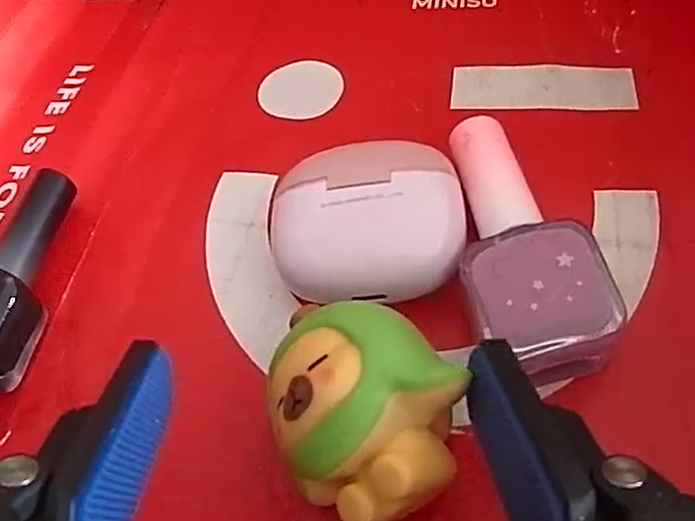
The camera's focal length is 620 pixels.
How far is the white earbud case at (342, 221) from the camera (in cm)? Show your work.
True size ≈ 5.2 cm
Edges: (268, 223), (466, 220)
Apparent size = √((466 − 268)² + (223 − 220)²) = 198 px
Distance = focal length × true size ÷ apparent size = 620 × 5.2 ÷ 198 = 16.3 cm
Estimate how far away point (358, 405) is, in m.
0.11
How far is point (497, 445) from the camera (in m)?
0.10
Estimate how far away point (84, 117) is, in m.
0.25
